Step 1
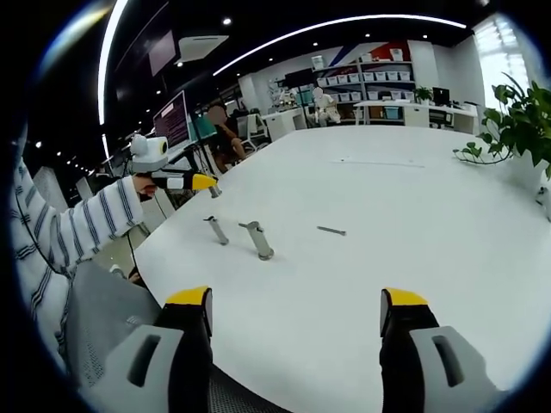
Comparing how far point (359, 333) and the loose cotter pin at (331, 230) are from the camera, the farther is the loose cotter pin at (331, 230).
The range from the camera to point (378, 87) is 362.3 cm.
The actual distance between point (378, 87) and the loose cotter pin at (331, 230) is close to 528.2 cm.
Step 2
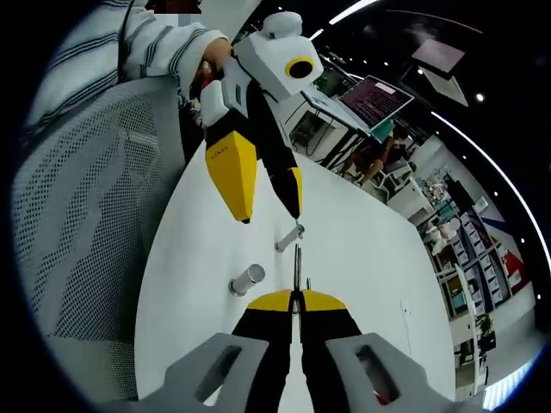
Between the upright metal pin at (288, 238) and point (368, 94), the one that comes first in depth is the upright metal pin at (288, 238).
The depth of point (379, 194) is 328.5 cm.
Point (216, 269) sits 21.5 cm from the camera.
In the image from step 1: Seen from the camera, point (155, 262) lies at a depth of 34.9 cm.
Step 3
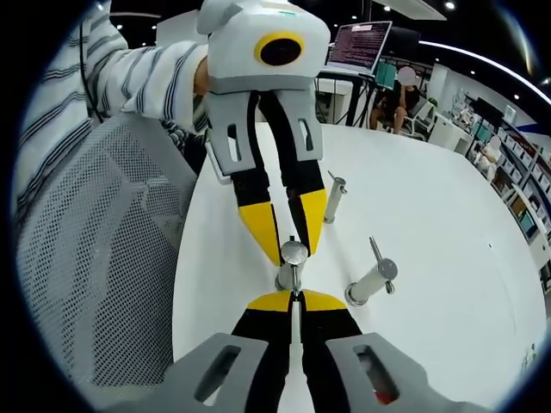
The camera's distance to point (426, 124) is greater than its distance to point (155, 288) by 214.1 cm.
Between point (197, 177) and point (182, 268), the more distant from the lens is point (197, 177).
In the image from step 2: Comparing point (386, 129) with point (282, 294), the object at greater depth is point (386, 129).
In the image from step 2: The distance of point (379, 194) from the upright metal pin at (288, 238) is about 354.1 cm.
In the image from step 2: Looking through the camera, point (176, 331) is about 13.8 cm away.
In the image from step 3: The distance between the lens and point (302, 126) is 12.3 cm.
